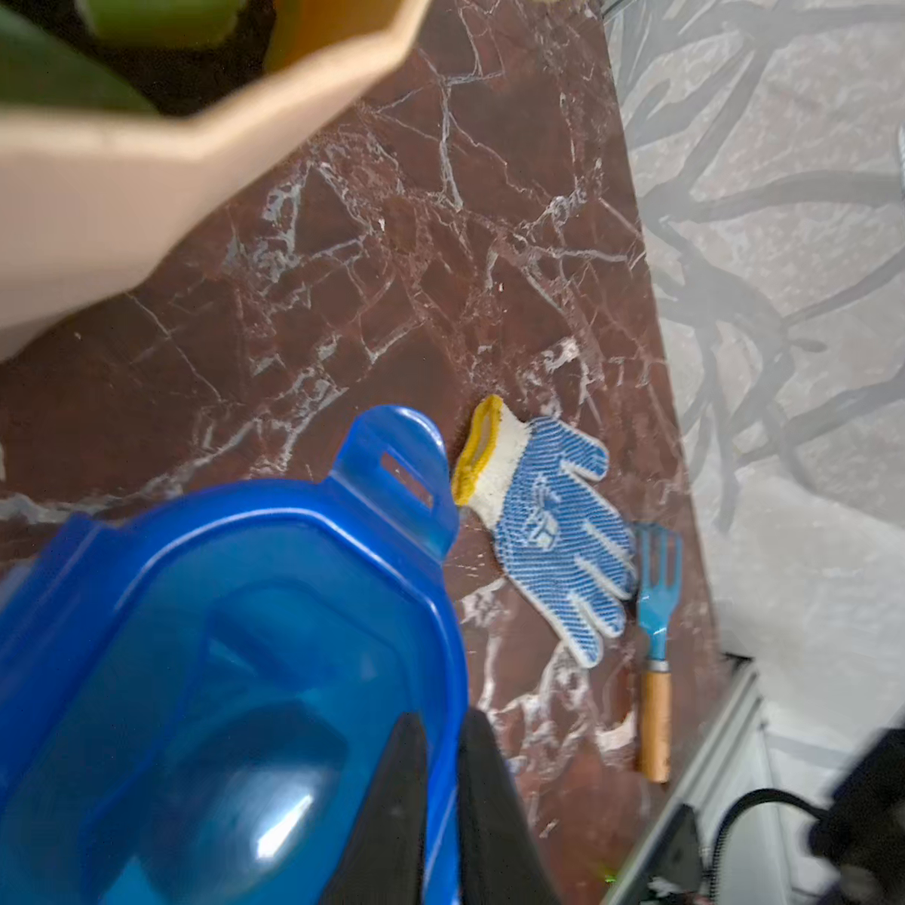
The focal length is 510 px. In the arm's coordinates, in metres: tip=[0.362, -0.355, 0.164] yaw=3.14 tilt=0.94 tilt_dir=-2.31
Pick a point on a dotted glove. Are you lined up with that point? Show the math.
Dotted glove: at (549, 532)
Going straight down, the gripper lands at: (186, 634)
Offset right in the picture ≈ 0.232 m
Offset up in the picture ≈ 0.041 m
Picture right, in the arm's axes = (cos(yaw), sin(yaw)) = (cos(3.14), sin(3.14)) = (-1.000, 0.002)
Picture up, in the arm's axes = (-sin(yaw), cos(yaw)) = (-0.002, -1.000)
Move = offset right * picture right + offset up * picture up = 0.232 * (-1.000, 0.002) + 0.041 * (-0.002, -1.000) = (-0.232, -0.041) m
New position = tip + move = (0.362, -0.355) + (-0.232, -0.041) = (0.130, -0.396) m
Length of the move = sqrt((-0.232)^2 + (-0.041)^2) = 0.236 m
Lined up (within 0.02 m)? 0.236 >= 0.02, so no
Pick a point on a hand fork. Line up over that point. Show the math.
Hand fork: at (656, 597)
Going straight down, the gripper lands at: (186, 634)
Offset right in the picture ≈ 0.368 m
Offset up in the picture ≈ -0.008 m (measured in the arm's xy plane; from this camera angle, the point appears above the landing spot)
Picture right, in the arm's axes = (cos(yaw), sin(yaw)) = (cos(3.14), sin(3.14)) = (-1.000, 0.002)
Picture up, in the arm's axes = (-sin(yaw), cos(yaw)) = (-0.002, -1.000)
Move = offset right * picture right + offset up * picture up = 0.368 * (-1.000, 0.002) + (-0.008) * (-0.002, -1.000) = (-0.368, 0.009) m
New position = tip + move = (0.362, -0.355) + (-0.368, 0.009) = (-0.006, -0.346) m
Length of the move = sqrt((-0.368)^2 + 0.009^2) = 0.368 m
Lined up before moving (within 0.02 m)? 0.368 >= 0.02, so no
